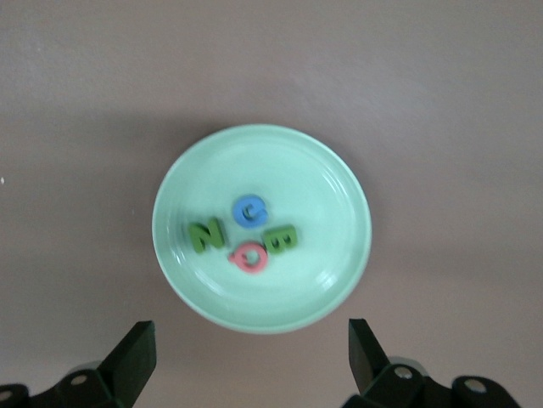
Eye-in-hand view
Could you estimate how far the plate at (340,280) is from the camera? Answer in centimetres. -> 31.4 cm, roughly.
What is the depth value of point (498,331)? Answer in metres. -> It's roughly 0.341 m from the lens.
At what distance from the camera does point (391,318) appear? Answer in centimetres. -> It's about 34.1 cm away.
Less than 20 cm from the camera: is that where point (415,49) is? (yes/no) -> No
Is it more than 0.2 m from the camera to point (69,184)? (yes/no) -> Yes
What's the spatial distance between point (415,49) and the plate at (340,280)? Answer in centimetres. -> Looks like 21.5 cm.
